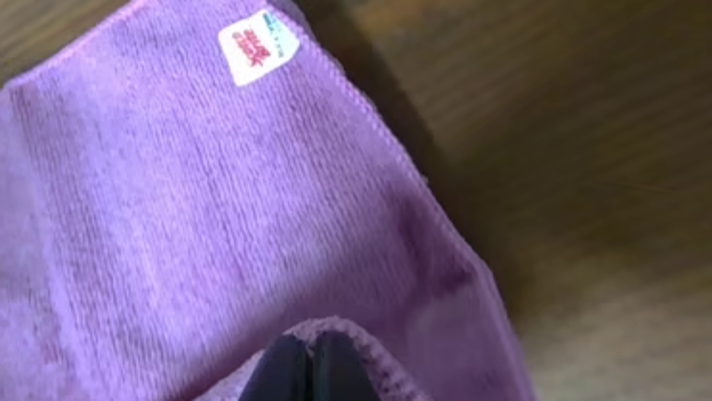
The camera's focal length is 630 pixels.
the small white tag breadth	2.4 cm
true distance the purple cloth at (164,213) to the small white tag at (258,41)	6.8 cm
